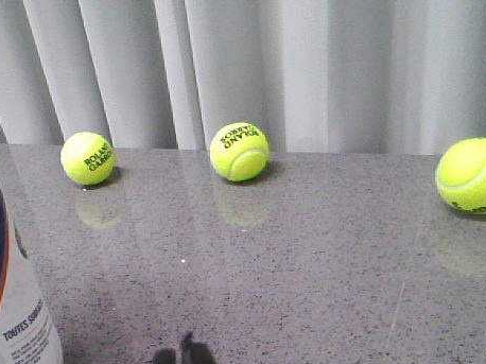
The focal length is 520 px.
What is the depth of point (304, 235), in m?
0.50
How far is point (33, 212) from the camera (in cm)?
64.7
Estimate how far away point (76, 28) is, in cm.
73.2
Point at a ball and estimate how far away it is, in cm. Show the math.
Position in the image: (476, 170)
Edges: (475, 138), (475, 213)
Size in the image = 213 − 138 = 75 px
Actual size ≈ 6.5 cm
Depth = focal length × actual size ÷ size in the image = 520 × 6.5 ÷ 75 = 45.1 cm
